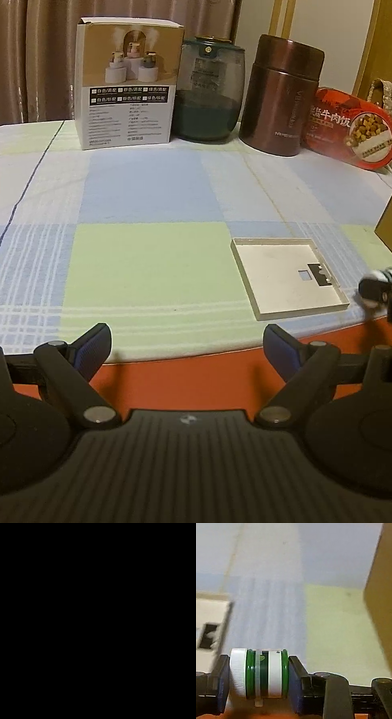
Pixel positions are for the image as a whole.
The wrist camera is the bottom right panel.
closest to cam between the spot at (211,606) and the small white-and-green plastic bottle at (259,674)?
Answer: I'd say the small white-and-green plastic bottle at (259,674).
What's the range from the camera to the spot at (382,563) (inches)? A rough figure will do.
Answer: 8 in or so.
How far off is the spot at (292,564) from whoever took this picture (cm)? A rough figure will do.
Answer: It's 29 cm away.
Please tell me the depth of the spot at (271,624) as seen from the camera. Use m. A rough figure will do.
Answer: About 0.22 m.
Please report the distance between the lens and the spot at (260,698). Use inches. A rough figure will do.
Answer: Maybe 5 in.
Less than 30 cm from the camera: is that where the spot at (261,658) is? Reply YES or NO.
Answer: YES
